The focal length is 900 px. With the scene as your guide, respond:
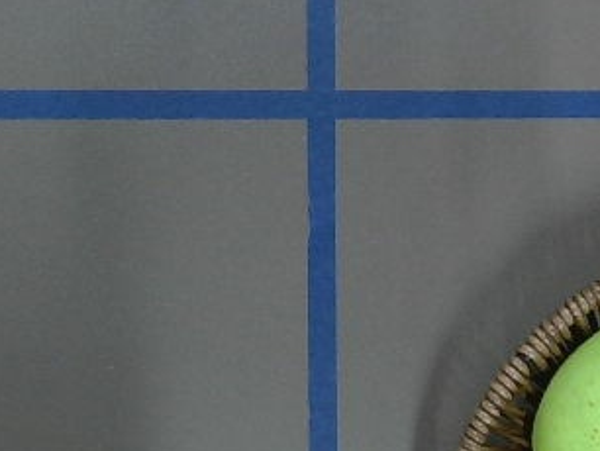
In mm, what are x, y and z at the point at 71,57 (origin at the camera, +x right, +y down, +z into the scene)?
(-79, -58, 317)

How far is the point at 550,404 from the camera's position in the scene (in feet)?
0.898

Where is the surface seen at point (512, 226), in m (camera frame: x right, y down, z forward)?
(0.076, 0.000, 0.321)

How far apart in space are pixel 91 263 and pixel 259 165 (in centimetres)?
6.7

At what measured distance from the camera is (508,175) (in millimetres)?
321

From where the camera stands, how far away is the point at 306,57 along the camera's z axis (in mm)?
320

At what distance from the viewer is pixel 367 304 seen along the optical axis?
1.042 feet

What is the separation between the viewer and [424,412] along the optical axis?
31.7 centimetres

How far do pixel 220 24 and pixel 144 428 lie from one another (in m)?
0.143

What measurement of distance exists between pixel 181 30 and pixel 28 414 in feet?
0.468

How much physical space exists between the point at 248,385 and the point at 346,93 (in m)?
0.108

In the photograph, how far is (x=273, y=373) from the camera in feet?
1.035

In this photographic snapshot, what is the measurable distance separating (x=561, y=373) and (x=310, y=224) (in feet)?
0.325

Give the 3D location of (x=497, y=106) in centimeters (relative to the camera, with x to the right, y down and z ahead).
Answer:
(7.1, -4.2, 32.2)

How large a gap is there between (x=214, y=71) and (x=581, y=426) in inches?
6.66

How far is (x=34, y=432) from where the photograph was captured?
12.28 inches

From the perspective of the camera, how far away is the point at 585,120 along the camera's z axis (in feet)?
1.060

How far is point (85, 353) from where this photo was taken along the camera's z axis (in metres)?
0.313
